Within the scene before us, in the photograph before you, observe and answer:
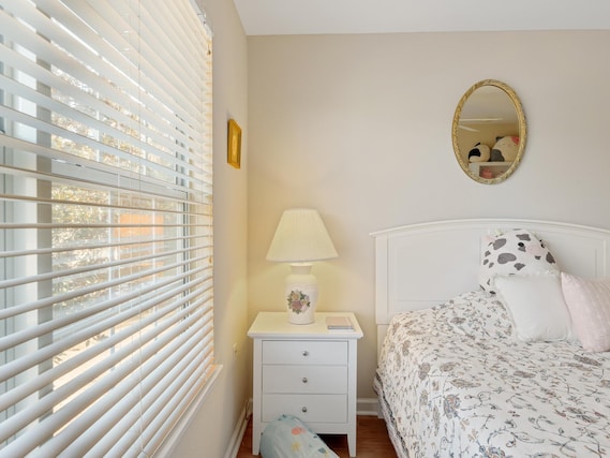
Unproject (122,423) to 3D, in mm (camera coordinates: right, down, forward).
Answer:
(-428, 456, 827)

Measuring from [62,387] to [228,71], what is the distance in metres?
1.67

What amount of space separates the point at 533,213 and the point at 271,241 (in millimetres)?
1777

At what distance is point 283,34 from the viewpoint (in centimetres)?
237

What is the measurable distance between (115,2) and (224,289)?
1271 millimetres

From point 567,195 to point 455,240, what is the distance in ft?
2.75

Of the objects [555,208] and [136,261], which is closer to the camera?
[136,261]

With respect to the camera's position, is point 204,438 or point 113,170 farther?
point 204,438

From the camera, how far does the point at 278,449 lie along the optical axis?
1.71 meters

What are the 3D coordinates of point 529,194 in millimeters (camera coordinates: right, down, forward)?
(1516, -232, 2346)

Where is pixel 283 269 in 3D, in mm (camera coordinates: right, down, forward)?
(-147, 281, 2414)

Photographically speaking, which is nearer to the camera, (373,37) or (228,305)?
(228,305)

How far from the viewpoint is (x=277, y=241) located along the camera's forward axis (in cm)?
210

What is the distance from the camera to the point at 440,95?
2357 millimetres

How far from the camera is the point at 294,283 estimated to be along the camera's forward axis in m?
2.08

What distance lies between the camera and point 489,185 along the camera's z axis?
2.35 m

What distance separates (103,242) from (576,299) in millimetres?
2113

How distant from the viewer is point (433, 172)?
2363mm

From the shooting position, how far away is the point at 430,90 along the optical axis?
236 centimetres

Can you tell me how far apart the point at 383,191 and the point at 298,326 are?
1.06m

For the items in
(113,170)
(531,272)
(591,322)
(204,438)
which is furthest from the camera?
(531,272)

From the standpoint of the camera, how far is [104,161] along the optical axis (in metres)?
0.88

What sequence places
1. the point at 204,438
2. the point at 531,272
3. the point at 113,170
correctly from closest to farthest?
the point at 113,170 → the point at 204,438 → the point at 531,272
